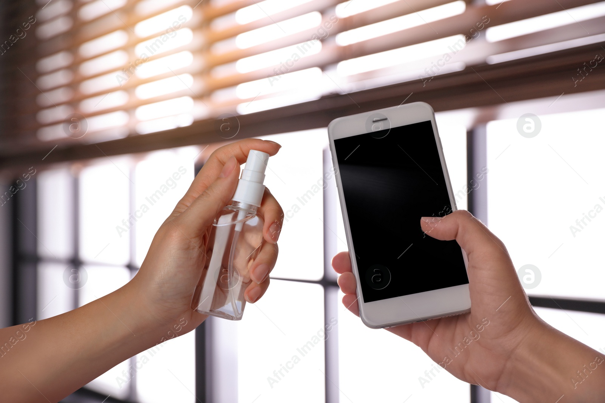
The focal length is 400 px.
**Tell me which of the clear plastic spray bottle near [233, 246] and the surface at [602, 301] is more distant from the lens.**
the surface at [602, 301]

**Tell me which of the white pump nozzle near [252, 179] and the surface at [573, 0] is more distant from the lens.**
the surface at [573, 0]

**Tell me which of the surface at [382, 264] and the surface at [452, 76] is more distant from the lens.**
the surface at [452, 76]

